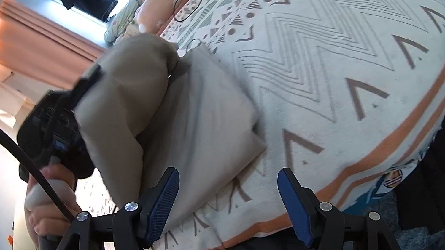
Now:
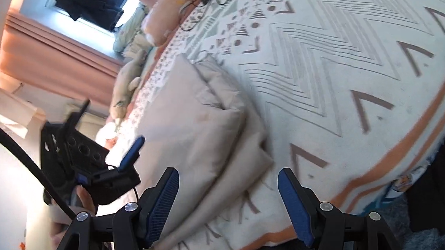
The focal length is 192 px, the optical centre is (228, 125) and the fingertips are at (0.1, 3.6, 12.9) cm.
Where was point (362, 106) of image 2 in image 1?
[356, 94]
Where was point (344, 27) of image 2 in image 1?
[340, 19]
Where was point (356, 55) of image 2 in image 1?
[351, 45]
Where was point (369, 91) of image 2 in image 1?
[364, 80]
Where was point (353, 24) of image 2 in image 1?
[349, 17]
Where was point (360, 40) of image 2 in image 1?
[355, 32]
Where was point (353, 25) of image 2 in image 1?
[349, 18]
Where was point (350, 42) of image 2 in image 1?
[346, 33]
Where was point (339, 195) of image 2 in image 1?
[333, 182]
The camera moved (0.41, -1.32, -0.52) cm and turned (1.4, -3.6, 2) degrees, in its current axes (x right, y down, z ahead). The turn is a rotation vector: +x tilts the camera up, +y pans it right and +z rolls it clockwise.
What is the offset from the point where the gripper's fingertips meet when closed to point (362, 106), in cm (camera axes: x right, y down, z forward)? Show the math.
Same point in image 1: (356, 94)
Lens distortion: too large to triangulate
Depth ≈ 14.8 cm
Right of the camera ≈ 12.6 cm
Down from the camera ≈ -1.8 cm
Offset = (right, down, depth) - fingertips = (12.6, -1.8, 14.8) - (0.1, 3.6, 12.9) = (12.5, -5.4, 1.9) cm
If I closed now, would that point be between the fingertips? no
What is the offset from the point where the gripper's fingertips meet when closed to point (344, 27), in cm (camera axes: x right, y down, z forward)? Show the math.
Same point in image 1: (340, 19)
Lens distortion: too large to triangulate
Depth ≈ 19.0 cm
Right of the camera ≈ 15.1 cm
Down from the camera ≈ -12.8 cm
Offset = (right, down, depth) - fingertips = (15.1, -12.8, 19.0) - (0.1, 3.6, 12.9) = (15.0, -16.4, 6.1) cm
If I closed now, would that point be between the fingertips? no
